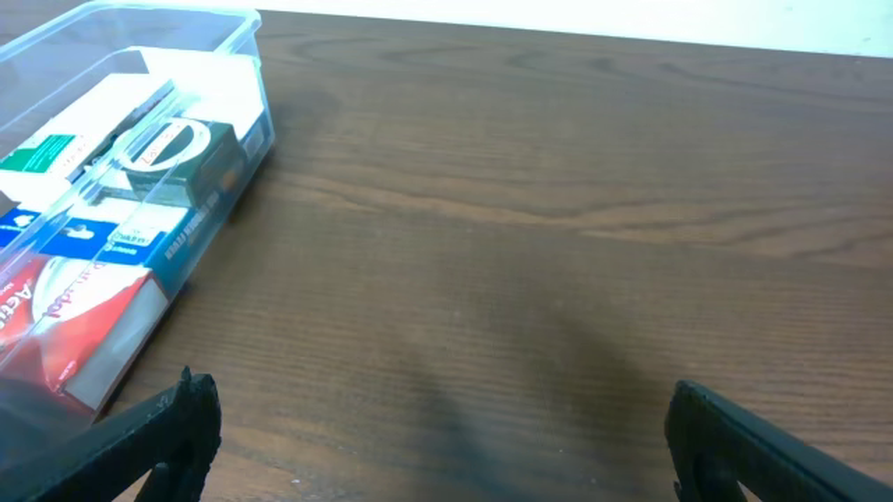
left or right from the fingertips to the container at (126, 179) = left
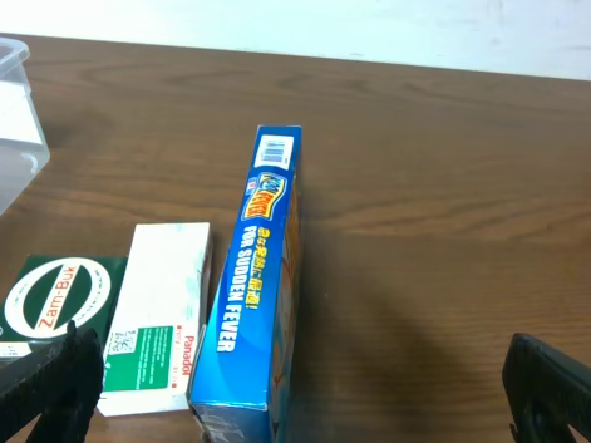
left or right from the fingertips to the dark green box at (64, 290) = left
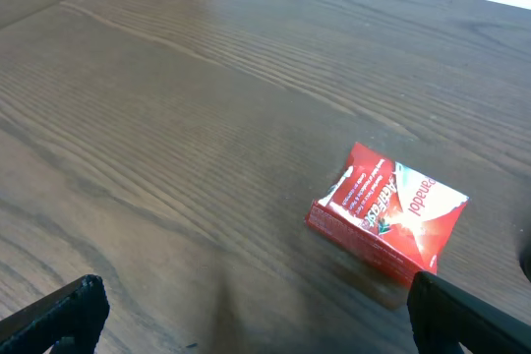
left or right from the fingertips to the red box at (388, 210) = right
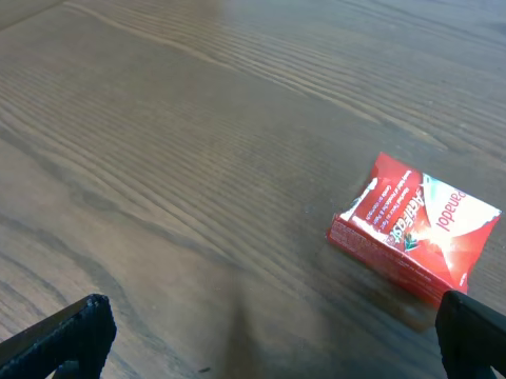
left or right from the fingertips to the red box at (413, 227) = right
